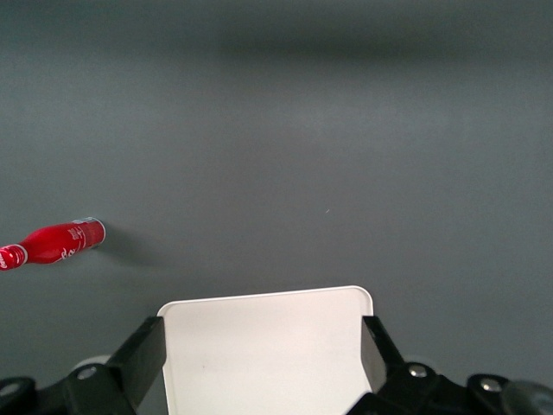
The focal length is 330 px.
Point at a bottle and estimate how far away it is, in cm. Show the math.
Pixel: (50, 244)
Edge pixels: (47, 226), (55, 261)
Size in pixels = √((55 − 47)² + (261 − 226)²) = 36 px
True size ≈ 5.2 cm
Depth = focal length × true size / size in pixels = 330 × 5.2 / 36 = 47.7 cm
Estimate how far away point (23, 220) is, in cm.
56.3
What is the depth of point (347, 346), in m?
0.59
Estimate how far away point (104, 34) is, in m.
0.54
